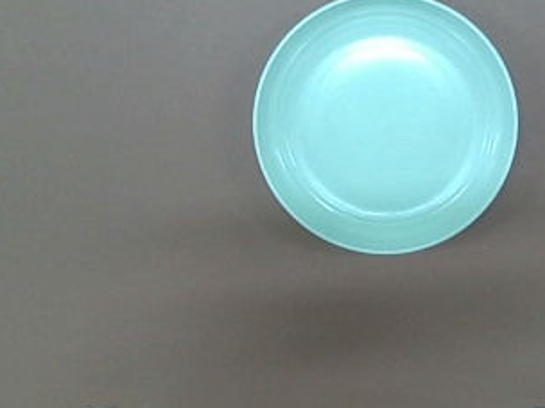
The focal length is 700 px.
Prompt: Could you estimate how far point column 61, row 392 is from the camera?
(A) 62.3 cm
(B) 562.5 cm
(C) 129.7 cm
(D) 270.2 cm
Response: (A) 62.3 cm

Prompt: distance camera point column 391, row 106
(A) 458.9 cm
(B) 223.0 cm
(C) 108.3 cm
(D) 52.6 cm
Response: (D) 52.6 cm

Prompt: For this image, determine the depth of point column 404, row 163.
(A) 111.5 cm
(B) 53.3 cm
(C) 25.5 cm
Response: (B) 53.3 cm

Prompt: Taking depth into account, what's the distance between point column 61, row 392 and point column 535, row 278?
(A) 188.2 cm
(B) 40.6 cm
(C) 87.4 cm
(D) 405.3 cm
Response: (B) 40.6 cm

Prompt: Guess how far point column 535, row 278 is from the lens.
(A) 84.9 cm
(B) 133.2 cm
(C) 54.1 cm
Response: (C) 54.1 cm

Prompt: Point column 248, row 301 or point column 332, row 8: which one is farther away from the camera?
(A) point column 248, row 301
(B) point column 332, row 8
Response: (A) point column 248, row 301

